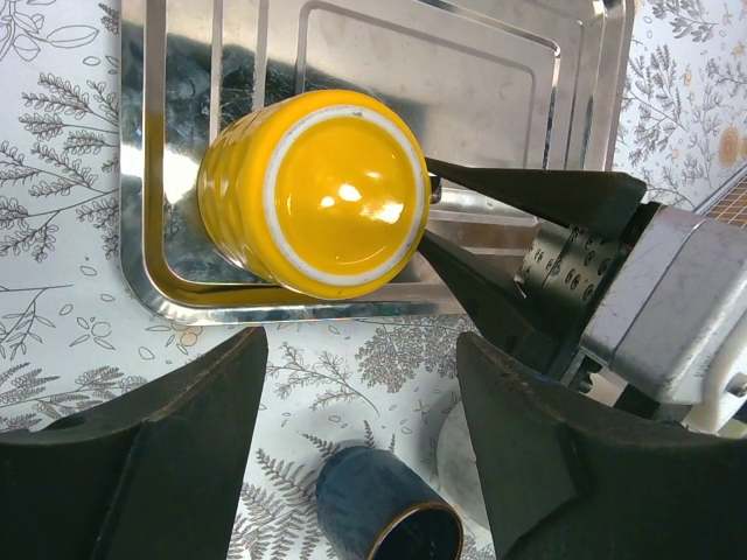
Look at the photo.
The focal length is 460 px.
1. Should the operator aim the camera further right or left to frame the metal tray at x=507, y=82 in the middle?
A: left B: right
B
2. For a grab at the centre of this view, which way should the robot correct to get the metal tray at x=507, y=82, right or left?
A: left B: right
B
